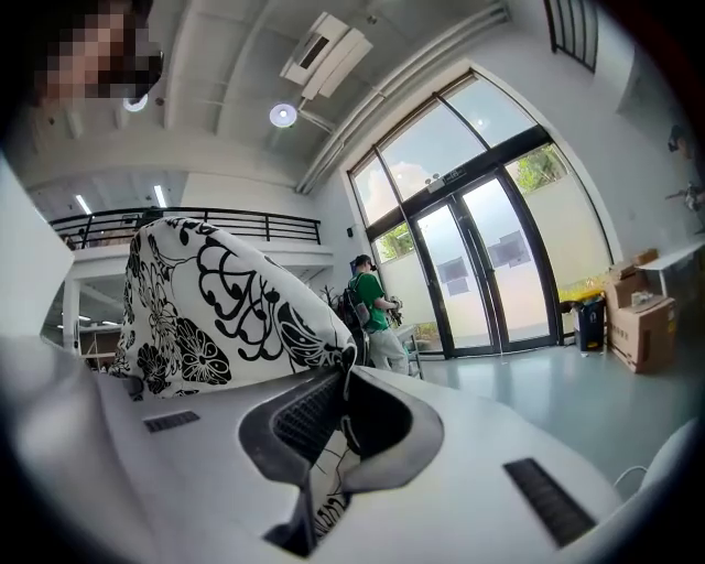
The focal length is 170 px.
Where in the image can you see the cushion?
(219, 310)

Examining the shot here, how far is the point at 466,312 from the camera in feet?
7.02

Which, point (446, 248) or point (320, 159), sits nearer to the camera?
point (446, 248)

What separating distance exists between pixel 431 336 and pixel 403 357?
115.9cm

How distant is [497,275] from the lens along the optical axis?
1.80m

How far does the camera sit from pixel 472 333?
2076mm

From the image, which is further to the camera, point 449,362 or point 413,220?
point 413,220

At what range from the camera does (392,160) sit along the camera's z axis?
2845mm

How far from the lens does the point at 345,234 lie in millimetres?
3563

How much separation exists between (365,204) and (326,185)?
132.8 centimetres

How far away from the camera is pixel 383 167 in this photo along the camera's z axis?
2978 mm

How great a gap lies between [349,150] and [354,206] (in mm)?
1405

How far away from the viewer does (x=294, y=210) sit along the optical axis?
400.6 centimetres

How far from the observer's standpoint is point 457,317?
2.24 metres

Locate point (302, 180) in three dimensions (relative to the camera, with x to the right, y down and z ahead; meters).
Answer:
(-1.254, -2.819, 3.968)

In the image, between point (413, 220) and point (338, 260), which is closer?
point (413, 220)

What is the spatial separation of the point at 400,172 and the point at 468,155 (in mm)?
1272

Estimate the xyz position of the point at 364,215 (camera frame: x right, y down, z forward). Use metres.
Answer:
(0.335, -1.533, 3.513)
